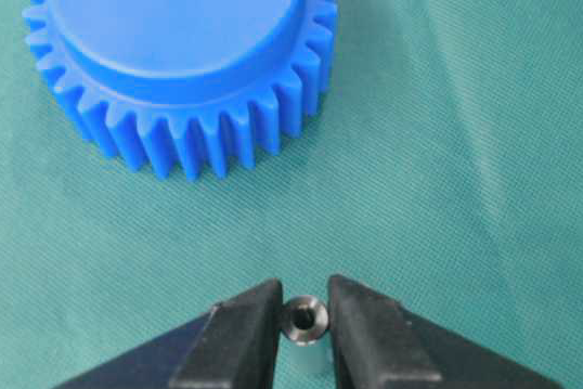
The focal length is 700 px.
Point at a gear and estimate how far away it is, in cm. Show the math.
Location: (189, 83)
Edges: (51, 89), (326, 89)
Size in pixels = 326 − 51 = 275 px
Actual size ≈ 7.7 cm
Depth = focal length × actual size / size in pixels = 700 × 7.7 / 275 = 19.6 cm
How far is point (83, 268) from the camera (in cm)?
20.1
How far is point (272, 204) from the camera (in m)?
0.208
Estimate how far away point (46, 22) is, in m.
0.194
